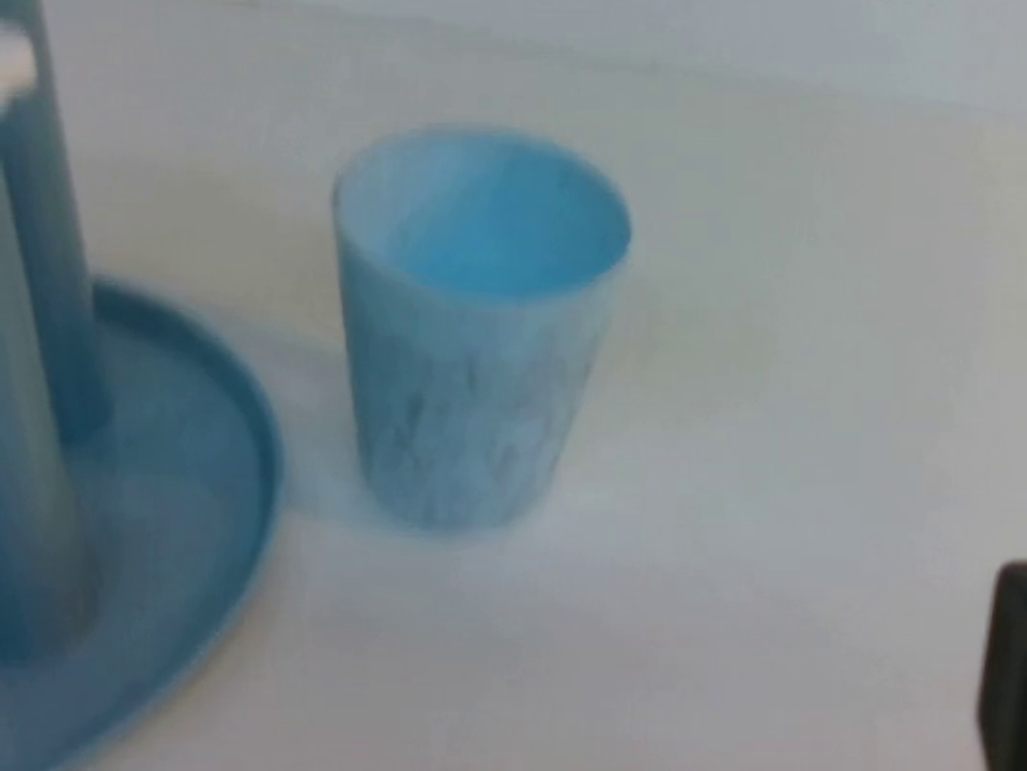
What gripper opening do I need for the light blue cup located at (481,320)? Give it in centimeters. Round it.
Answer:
7 centimeters
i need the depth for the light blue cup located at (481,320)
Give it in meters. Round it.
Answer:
0.27 meters
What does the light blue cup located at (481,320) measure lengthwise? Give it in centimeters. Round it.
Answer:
11 centimeters
